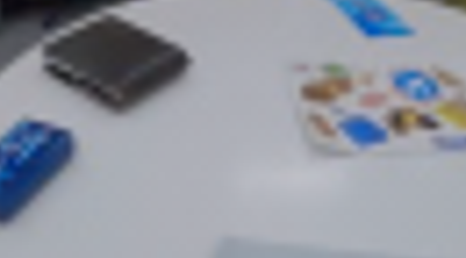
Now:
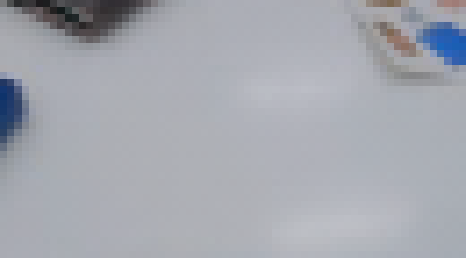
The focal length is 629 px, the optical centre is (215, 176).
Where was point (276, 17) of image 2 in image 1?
[243, 107]
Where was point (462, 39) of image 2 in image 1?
[371, 128]
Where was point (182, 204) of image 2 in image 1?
[170, 215]
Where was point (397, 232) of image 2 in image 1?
[301, 242]
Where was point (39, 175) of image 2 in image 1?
[82, 192]
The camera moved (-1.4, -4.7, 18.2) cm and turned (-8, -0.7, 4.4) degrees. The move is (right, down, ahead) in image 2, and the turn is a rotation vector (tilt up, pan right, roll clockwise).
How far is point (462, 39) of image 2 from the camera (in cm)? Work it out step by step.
In image 1: (371, 128)
Lens distortion: too large to triangulate
Depth ≈ 38.1 cm
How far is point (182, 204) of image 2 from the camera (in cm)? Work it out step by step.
In image 1: (170, 215)
Lens distortion: small
Corrected for the turn = (170, 215) rotated by (8, 0.7, -4.4) degrees = (177, 130)
Parallax in y = 130 - 204 = -74 px
Pixels from centre = 130 - 176 = -46 px
Depth = (focal length · move down - pixels from centre · move ahead) / parallax = (629 · (-4.7) - (-46) · 18.2) / (-74) = (-2956.3 - (-837.2)) / (-74) = -2119.1 / (-74) = 28.6 cm
